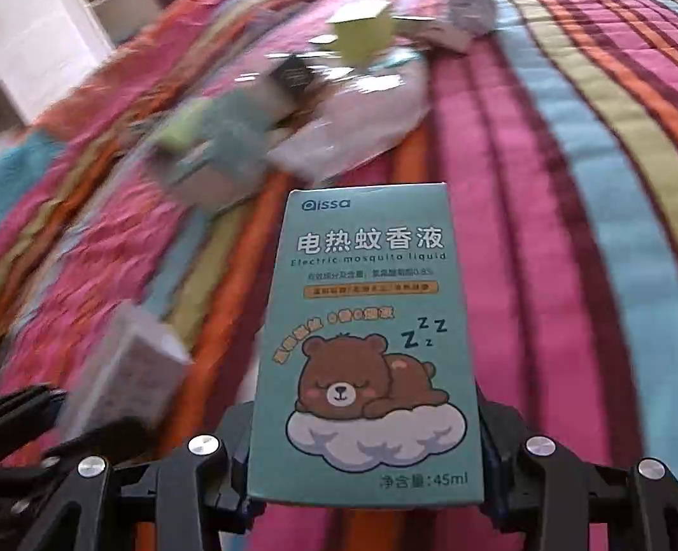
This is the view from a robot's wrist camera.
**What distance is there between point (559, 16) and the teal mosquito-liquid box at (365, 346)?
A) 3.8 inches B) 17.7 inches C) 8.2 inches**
B)

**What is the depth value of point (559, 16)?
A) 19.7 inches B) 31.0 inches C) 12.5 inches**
C)

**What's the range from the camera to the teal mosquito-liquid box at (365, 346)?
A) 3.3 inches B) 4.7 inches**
A)

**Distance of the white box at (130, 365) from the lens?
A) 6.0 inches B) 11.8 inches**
A)

